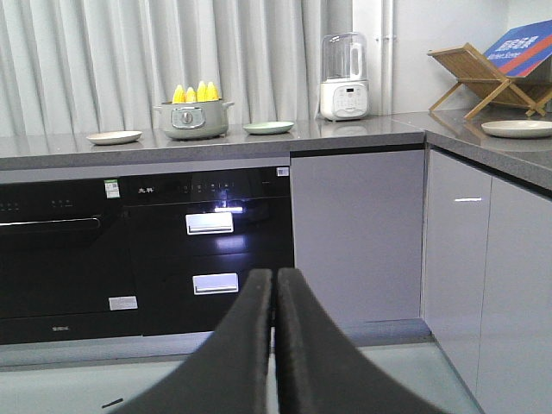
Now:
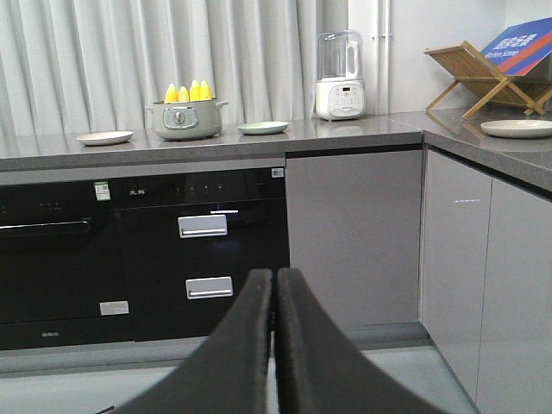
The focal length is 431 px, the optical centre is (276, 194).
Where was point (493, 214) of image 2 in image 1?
[493, 212]
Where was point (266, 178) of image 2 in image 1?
[271, 177]
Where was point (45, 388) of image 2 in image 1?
[54, 381]
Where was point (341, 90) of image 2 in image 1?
[346, 91]
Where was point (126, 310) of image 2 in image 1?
[134, 305]
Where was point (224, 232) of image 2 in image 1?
[230, 229]
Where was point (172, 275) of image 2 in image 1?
[179, 272]
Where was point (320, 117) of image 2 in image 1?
[324, 118]
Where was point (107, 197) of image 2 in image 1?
[117, 194]
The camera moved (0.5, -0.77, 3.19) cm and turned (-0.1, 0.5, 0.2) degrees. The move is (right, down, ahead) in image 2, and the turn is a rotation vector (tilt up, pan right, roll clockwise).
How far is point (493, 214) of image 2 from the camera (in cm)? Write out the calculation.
Match in image 1: (493, 212)
Lens distortion: small
With the camera's turn undone = (493, 212) rotated by (0.1, -0.5, -0.2) degrees = (488, 210)
Parallax in x = 488 - 493 = -5 px, too small to triangulate
Depth by eye ≈ 101.6 cm
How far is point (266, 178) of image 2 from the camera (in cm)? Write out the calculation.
Match in image 1: (271, 177)
Lens distortion: small
With the camera's turn undone = (271, 177) rotated by (0.1, -0.5, -0.2) degrees = (267, 176)
Parallax in y = 176 - 178 = -2 px, too small to triangulate
Depth by eye ≈ 143.6 cm
